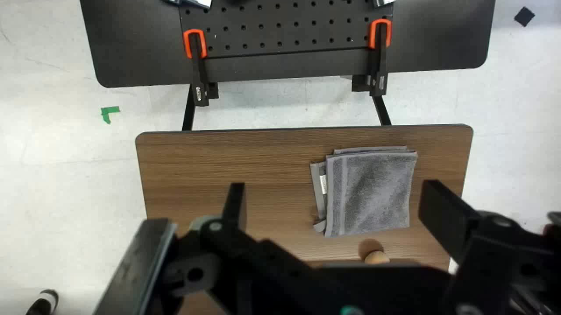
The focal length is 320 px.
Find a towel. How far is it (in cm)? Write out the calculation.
Pixel: (373, 192)
Opposite edges: (315, 194), (410, 188)
Apparent size = sqrt((410 - 315)^2 + (194 - 188)^2) = 95 px
True size ≈ 17.5 cm
Distance from the camera = focal length * true size / apparent size = 320 * 17.5 / 95 = 58.9 cm
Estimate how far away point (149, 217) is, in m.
0.642
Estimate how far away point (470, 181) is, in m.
1.374
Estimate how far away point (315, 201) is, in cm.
64.3
